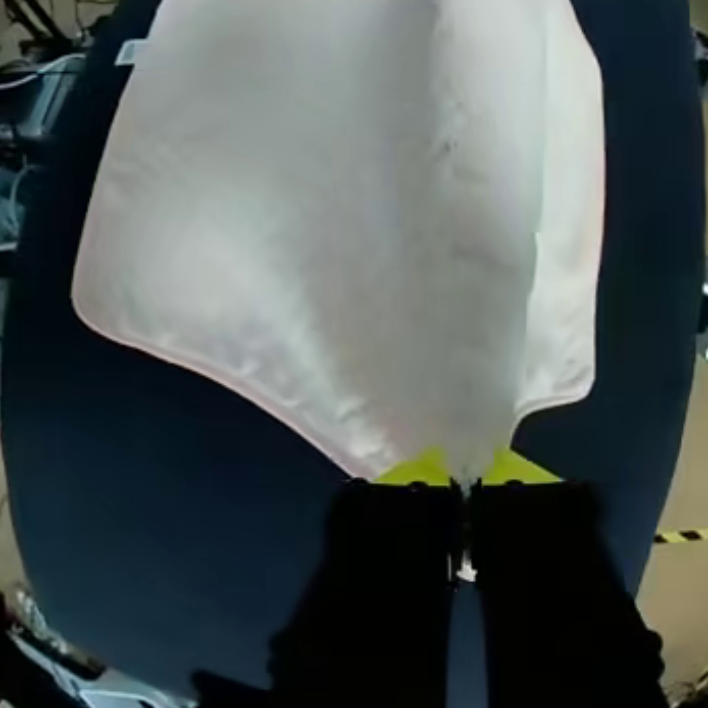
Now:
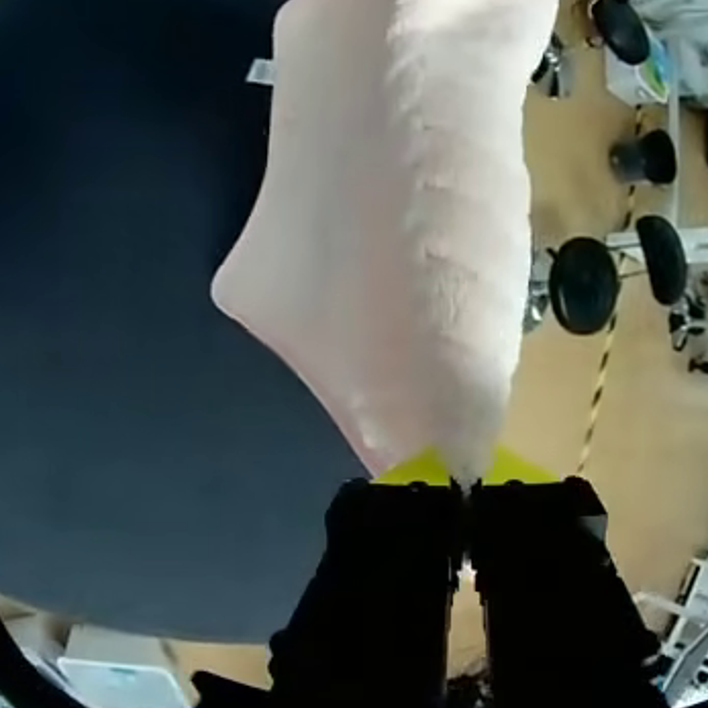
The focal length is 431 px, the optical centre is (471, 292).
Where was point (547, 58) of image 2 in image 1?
[707, 60]
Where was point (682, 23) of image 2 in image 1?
out of view
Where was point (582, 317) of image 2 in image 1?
out of view
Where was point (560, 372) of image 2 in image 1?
out of view
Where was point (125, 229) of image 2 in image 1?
hidden
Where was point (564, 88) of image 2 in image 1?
out of view
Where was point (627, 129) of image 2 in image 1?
out of view
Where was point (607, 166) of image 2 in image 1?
out of view
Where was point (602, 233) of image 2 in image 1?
out of view
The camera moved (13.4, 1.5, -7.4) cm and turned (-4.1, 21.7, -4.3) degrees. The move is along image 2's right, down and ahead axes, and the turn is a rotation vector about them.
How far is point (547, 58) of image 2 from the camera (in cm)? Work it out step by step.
Match in image 1: (707, 60)
Lens distortion: too large to triangulate
Depth by eye: about 160.4 cm
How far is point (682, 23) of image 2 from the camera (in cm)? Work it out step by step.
Match in image 1: out of view, so can't triangulate
Depth by eye: about 192.5 cm
